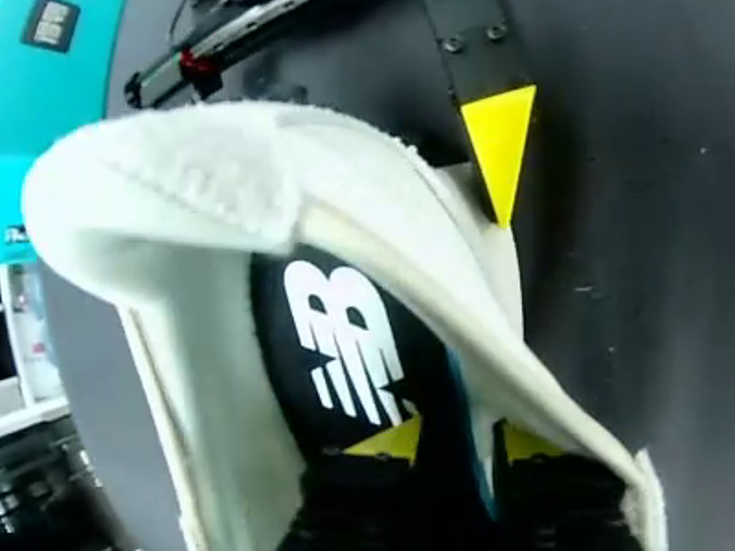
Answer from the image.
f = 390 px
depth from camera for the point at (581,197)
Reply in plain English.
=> The camera is separated from the point at (581,197) by 0.109 m.
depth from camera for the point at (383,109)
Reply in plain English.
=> The camera is separated from the point at (383,109) by 0.138 m.
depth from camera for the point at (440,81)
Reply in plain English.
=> The camera is separated from the point at (440,81) by 0.127 m.
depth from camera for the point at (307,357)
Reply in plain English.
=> The camera is separated from the point at (307,357) by 0.111 m.
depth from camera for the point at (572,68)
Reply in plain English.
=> The camera is separated from the point at (572,68) by 0.105 m.
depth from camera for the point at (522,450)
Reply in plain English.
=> The camera is separated from the point at (522,450) by 0.080 m.
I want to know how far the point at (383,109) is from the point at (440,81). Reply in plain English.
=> A string stretched from the point at (383,109) to the point at (440,81) would measure 0.024 m.
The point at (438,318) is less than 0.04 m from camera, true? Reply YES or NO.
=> NO
